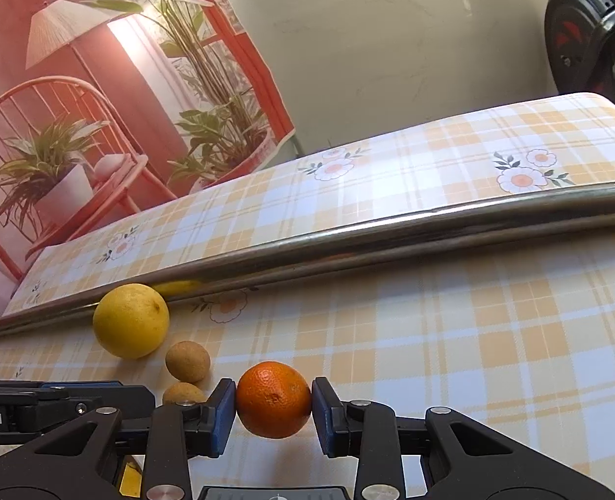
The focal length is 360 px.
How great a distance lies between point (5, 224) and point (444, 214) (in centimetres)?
80.4

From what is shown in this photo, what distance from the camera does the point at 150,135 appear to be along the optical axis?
82.9cm

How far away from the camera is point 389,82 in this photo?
1.185 m

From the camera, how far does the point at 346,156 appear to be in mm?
356

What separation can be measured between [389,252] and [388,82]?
116.4cm

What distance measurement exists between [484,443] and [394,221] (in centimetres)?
15.8

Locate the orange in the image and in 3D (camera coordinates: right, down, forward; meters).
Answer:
[274,406], at (-0.011, 0.055, 0.121)

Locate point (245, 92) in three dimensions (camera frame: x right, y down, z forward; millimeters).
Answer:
(-173, -473, 1013)

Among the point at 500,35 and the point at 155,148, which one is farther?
the point at 500,35

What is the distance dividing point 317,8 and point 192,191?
0.739 meters

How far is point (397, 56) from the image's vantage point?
111.4 centimetres

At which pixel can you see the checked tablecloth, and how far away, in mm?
(486,350), 164 mm

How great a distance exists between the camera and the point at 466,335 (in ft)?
0.573

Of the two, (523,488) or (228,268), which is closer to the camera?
(523,488)

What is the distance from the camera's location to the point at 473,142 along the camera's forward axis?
0.971 feet

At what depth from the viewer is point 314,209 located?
0.306 metres

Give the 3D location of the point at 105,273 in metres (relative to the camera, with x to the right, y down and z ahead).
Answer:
(-0.235, 0.022, 0.383)

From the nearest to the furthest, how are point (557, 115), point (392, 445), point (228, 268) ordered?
1. point (392, 445)
2. point (228, 268)
3. point (557, 115)

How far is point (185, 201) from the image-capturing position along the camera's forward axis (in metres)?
0.427
